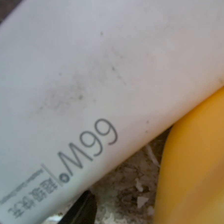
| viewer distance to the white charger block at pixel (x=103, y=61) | 57 mm |
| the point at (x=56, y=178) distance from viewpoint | 70 mm |
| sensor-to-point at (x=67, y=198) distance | 72 mm |
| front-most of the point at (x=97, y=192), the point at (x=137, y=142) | the point at (x=137, y=142) |
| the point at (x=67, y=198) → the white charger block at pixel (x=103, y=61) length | 53 mm |
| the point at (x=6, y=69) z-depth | 64 mm |
